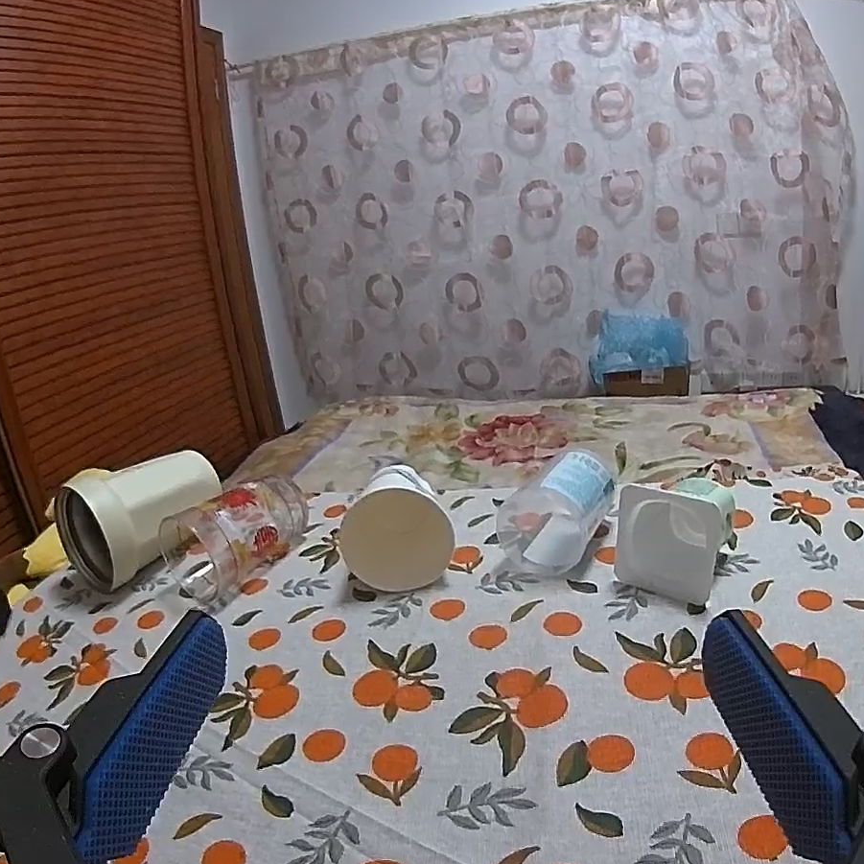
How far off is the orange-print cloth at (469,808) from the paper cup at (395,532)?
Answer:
The estimated distance from the orange-print cloth at (469,808) to the paper cup at (395,532) is 7.2in.
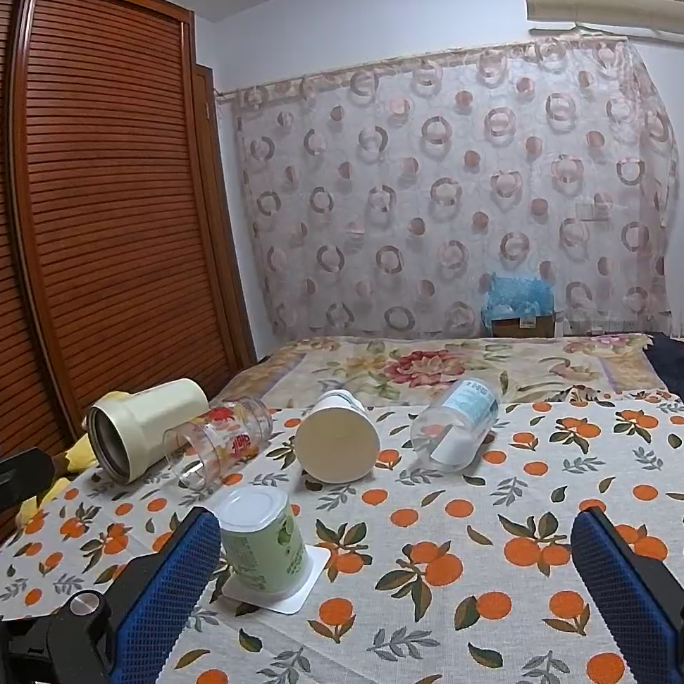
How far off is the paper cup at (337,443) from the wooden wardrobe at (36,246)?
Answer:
The estimated distance from the paper cup at (337,443) to the wooden wardrobe at (36,246) is 35.4in.
